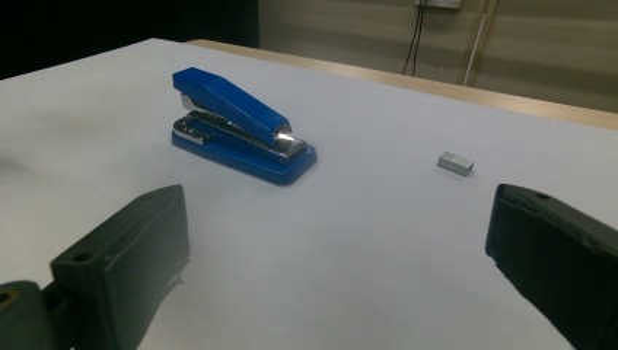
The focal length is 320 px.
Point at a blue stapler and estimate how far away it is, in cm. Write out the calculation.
Location: (231, 130)
Edges: (226, 164), (253, 96)
Size in the image = sqrt((253 - 226)**2 + (164 - 96)**2) = 73 px
True size ~ 5.8 cm
Distance = focal length * true size / size in the image = 320 * 5.8 / 73 = 25.4 cm
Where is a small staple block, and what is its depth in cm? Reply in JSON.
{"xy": [458, 164], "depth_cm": 24.3}
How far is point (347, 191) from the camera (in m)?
0.231
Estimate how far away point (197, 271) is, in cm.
17.9
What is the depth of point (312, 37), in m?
1.541
